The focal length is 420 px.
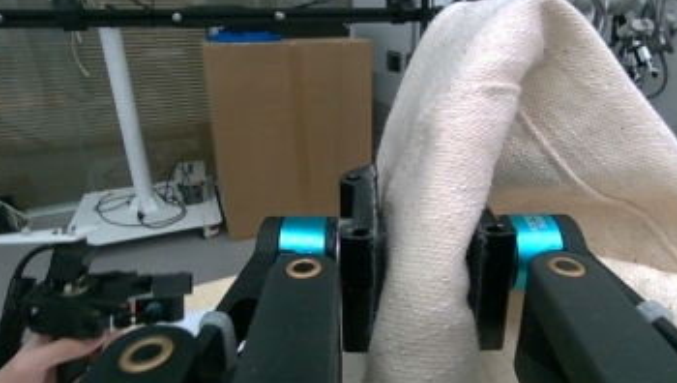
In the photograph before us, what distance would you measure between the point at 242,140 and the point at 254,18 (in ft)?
2.847

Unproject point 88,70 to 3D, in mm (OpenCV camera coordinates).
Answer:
(-1351, -656, 2340)

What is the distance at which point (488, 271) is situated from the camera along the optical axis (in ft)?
0.268

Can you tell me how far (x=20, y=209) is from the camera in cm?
242.6

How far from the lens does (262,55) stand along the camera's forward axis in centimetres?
176.9

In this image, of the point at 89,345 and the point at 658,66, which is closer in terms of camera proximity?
the point at 89,345

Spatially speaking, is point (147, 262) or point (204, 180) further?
point (204, 180)

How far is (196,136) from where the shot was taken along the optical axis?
2601 millimetres

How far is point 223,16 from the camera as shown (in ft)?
3.481

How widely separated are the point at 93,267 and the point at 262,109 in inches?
39.47

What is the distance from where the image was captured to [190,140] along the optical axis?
259.5 cm

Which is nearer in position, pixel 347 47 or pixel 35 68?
pixel 347 47

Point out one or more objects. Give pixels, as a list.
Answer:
- cream cloth hat [556,136]

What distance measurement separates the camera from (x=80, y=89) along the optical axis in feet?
7.729

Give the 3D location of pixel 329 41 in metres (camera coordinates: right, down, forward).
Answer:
(-0.034, -0.648, 1.809)

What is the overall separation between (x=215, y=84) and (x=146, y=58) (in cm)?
86.7

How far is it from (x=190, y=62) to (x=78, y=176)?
0.919 meters

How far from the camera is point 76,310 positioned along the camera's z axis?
37.5 centimetres
